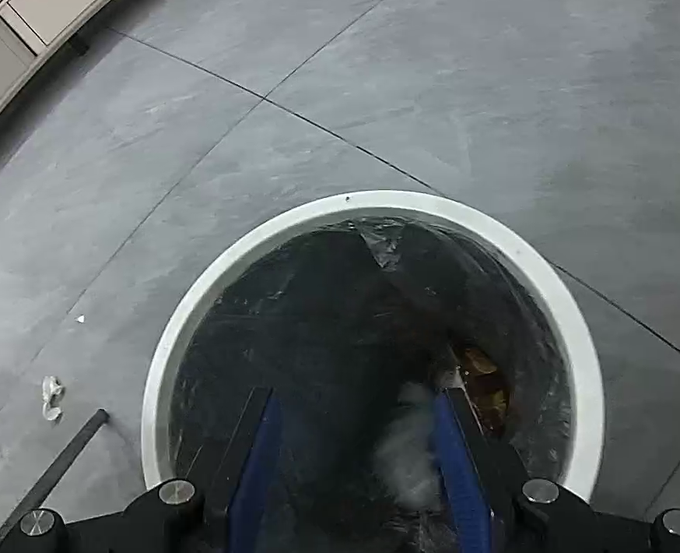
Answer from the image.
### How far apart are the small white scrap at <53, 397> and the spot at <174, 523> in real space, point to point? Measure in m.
0.759

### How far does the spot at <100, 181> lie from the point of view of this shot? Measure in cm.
87.4

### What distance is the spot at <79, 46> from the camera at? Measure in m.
1.293

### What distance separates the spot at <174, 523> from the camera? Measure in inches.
2.5

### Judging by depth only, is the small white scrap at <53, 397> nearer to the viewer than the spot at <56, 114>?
Yep

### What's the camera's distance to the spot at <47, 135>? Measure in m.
1.110

